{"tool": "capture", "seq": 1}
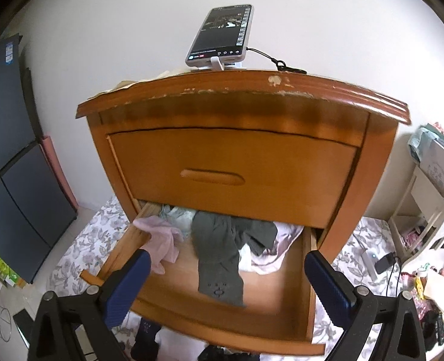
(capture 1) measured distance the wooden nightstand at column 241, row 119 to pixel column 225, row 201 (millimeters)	137
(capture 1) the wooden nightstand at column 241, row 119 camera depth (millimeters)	207
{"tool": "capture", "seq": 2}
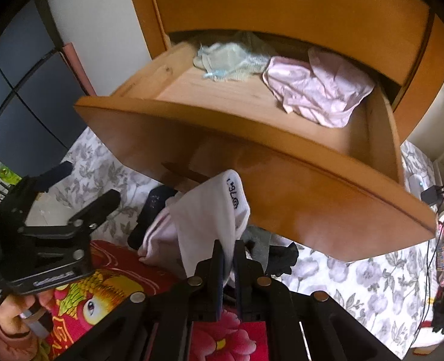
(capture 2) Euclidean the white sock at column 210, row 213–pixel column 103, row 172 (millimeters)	467
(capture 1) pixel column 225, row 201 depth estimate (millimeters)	295
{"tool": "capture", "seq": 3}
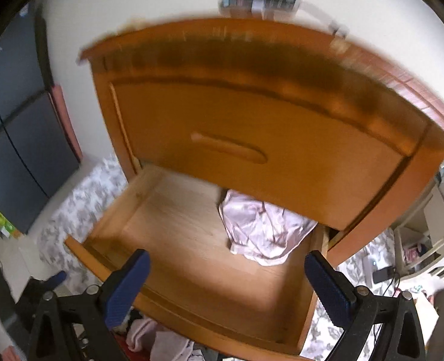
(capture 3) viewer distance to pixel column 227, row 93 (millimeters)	168
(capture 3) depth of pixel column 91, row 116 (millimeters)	972
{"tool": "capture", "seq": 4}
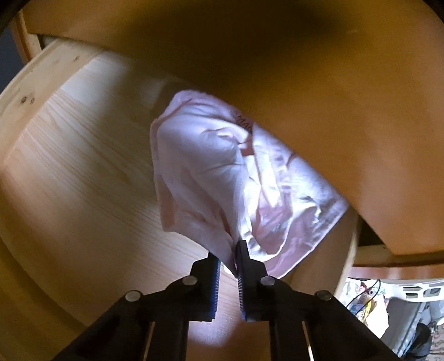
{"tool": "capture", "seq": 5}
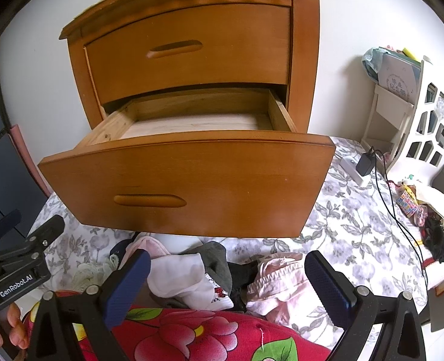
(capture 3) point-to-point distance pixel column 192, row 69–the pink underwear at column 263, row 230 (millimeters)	262
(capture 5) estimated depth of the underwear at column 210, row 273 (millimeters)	221
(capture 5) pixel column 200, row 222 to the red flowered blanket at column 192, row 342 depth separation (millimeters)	128
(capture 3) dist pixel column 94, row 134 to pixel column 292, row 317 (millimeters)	1493
